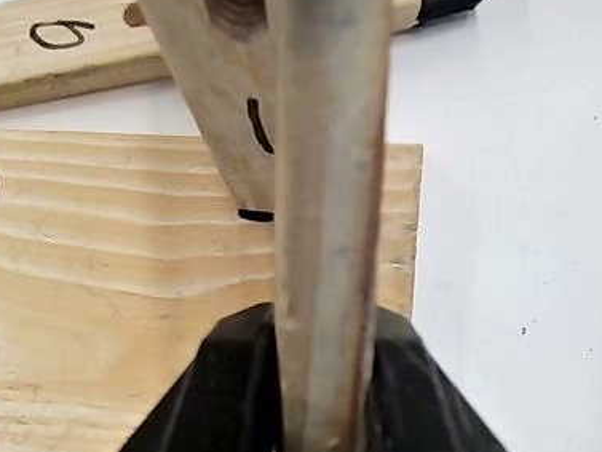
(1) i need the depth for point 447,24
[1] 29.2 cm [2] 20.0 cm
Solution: 2
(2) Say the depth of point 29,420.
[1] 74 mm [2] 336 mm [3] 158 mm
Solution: 3
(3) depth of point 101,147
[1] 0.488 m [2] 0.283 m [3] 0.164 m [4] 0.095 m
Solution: 3
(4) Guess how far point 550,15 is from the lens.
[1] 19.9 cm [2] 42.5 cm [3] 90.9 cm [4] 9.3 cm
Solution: 1
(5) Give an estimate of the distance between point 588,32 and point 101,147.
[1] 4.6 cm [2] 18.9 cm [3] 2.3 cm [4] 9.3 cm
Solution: 2
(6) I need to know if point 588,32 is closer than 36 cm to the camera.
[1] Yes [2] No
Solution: 1
